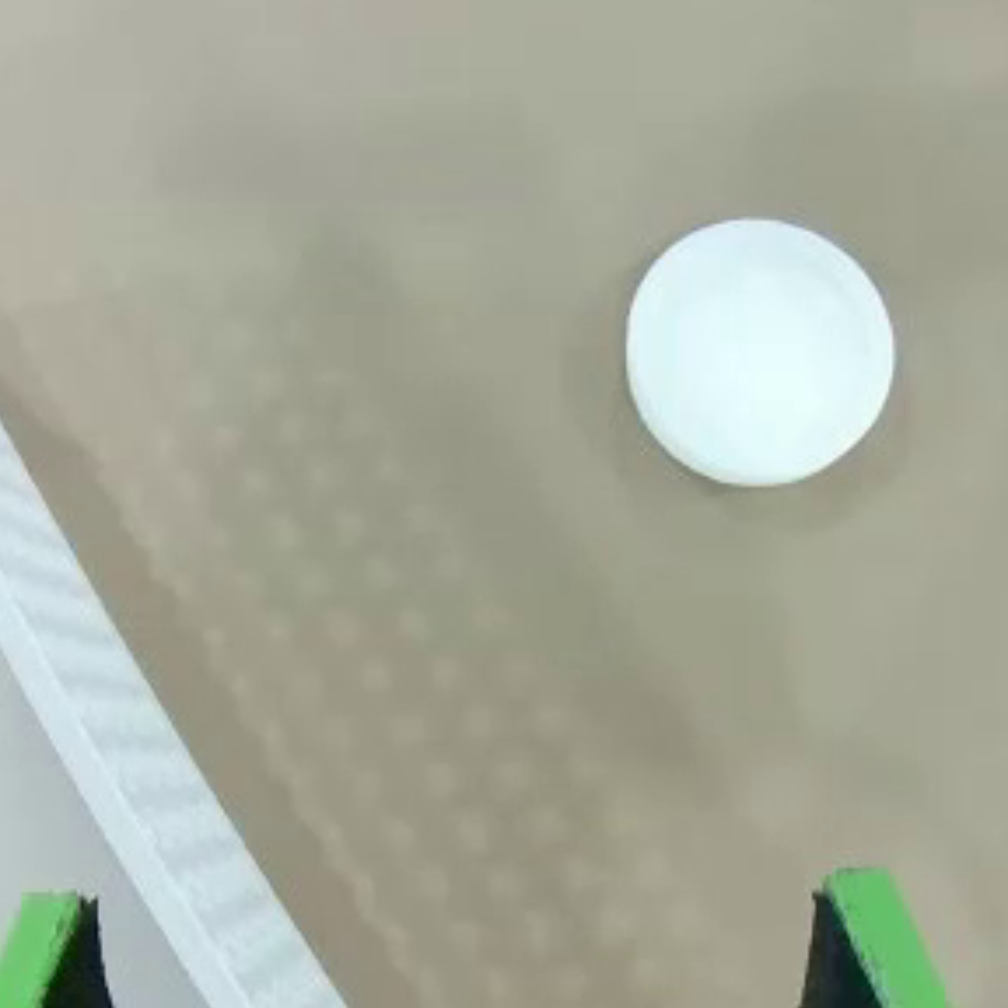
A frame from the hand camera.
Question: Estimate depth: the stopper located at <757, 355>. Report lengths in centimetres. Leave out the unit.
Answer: 24.7

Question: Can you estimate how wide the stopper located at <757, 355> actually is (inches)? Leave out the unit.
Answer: 2.2

